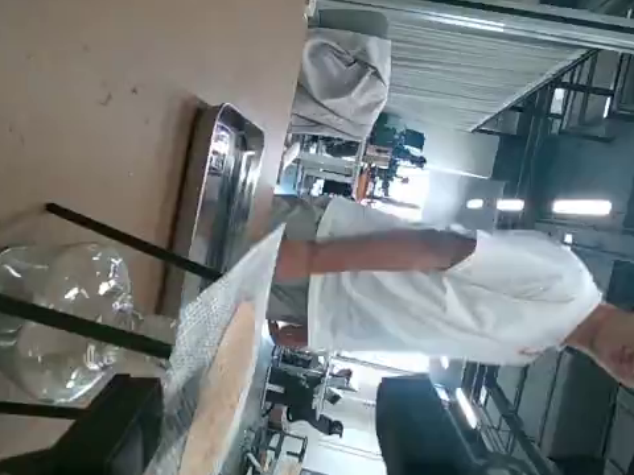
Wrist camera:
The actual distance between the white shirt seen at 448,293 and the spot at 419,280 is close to 7.0 cm.
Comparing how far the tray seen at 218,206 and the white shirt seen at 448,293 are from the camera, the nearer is the tray.
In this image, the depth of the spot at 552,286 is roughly 112.8 cm.
